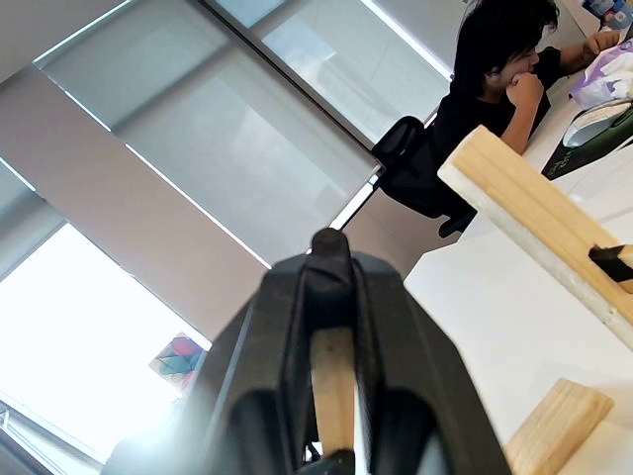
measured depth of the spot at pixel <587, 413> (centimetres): 22.8
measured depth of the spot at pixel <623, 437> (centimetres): 20.8
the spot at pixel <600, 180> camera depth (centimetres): 45.1
